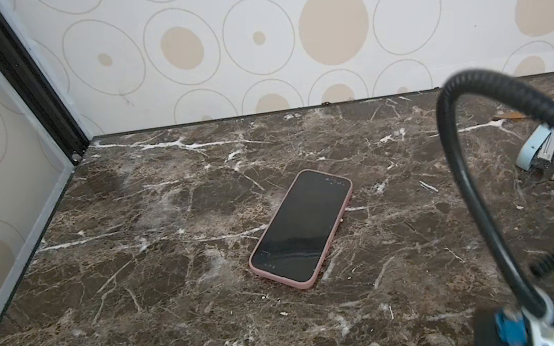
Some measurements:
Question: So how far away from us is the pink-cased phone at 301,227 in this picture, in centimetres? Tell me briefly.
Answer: Seen from the camera, the pink-cased phone at 301,227 lies at a depth of 39.0 cm.

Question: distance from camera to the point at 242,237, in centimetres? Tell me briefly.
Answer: The point at 242,237 has a depth from the camera of 41.0 cm.

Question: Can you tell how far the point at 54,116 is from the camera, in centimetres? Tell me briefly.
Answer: The range from the camera to the point at 54,116 is 58.6 cm.

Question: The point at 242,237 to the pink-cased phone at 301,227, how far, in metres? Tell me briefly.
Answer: The estimated distance from the pink-cased phone at 301,227 to the point at 242,237 is 0.070 m.

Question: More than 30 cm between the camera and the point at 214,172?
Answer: yes

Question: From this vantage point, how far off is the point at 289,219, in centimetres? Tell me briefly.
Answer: Seen from the camera, the point at 289,219 lies at a depth of 40.2 cm.

